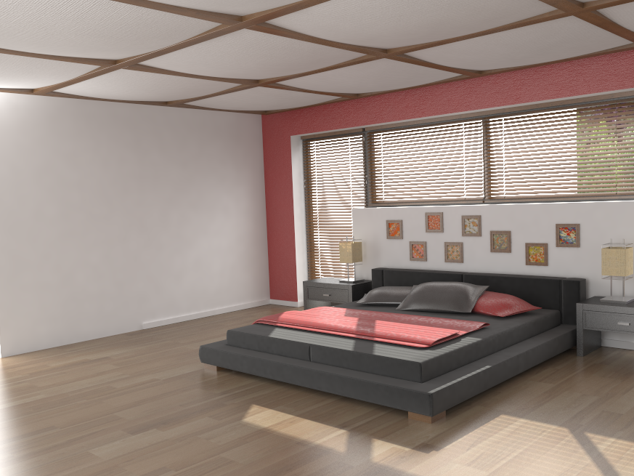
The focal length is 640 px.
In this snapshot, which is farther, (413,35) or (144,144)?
(144,144)

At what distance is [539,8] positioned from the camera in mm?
3813

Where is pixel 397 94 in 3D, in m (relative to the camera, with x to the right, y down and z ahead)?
(0.84, -1.50, 6.75)

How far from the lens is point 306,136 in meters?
7.88

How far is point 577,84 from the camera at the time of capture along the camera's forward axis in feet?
18.1

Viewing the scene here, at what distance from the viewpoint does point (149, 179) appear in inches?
274

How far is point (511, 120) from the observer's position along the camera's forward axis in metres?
6.19

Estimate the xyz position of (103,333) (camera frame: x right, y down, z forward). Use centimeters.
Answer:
(-220, 99, 657)

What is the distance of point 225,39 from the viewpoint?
13.5ft

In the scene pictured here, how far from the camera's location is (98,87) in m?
5.43

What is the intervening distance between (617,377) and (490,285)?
155 cm

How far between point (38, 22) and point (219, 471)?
254cm

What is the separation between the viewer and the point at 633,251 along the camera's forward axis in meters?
5.23

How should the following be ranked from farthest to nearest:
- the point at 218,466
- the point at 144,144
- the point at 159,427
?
the point at 144,144
the point at 159,427
the point at 218,466

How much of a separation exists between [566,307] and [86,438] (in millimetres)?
3882

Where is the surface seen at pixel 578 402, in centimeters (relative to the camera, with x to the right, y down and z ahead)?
(162, 102, 401)

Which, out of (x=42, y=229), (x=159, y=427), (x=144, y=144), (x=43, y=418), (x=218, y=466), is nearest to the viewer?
(x=218, y=466)

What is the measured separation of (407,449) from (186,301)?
4.44 meters

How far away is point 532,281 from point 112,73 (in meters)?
3.89

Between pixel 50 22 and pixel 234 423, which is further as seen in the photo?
pixel 234 423

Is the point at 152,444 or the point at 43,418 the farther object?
the point at 43,418

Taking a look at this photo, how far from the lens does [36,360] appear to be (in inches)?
223

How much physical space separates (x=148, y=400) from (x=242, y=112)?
159 inches
